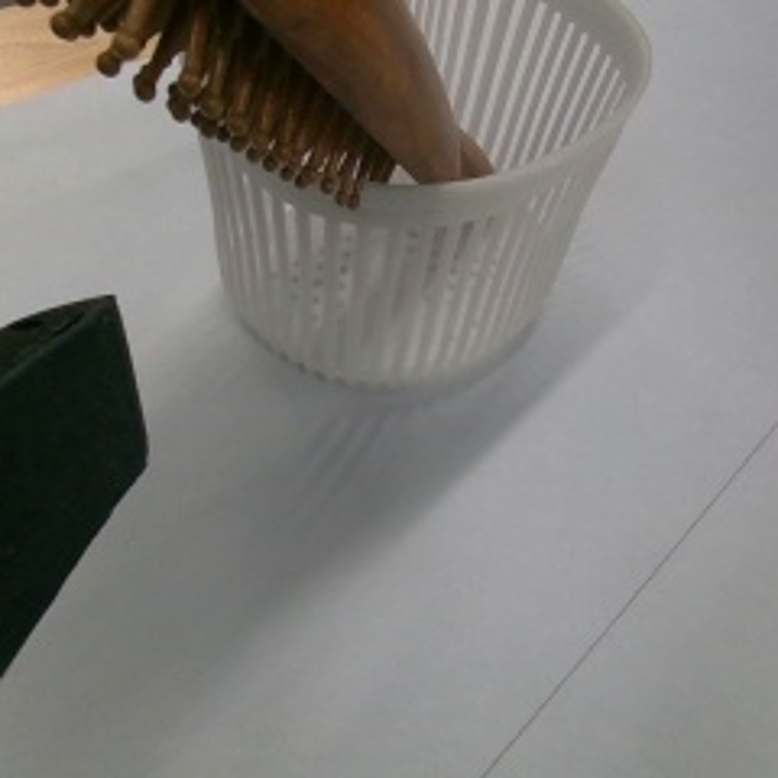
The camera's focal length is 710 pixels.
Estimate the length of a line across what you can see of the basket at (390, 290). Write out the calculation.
True size ≈ 15.0 cm
Opposite edges: (243, 322), (647, 51)
Apparent size = √((647 − 243)² + (322 − 51)²) = 486 px
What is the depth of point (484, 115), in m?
0.275
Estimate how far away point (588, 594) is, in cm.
21.1
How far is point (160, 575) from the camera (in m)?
0.192
